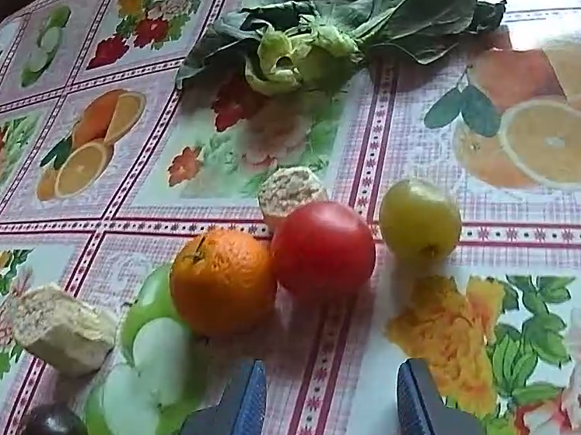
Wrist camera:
Q1. If the pale cut chunk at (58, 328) were pushed directly toward the centre of the photo, which way would it move in the image, right or left?
A1. Right

Q2. Were the red tomato at (322, 247) swapped with the pale cut chunk, would the red tomato at (322, 247) move toward the left side of the frame?
A2. Yes

Q3. Suppose a tracker confused the two and placed the orange at (222, 286) at the red tomato at (322, 247)'s location. In the image, is its error toward the right or left?
A3. Right

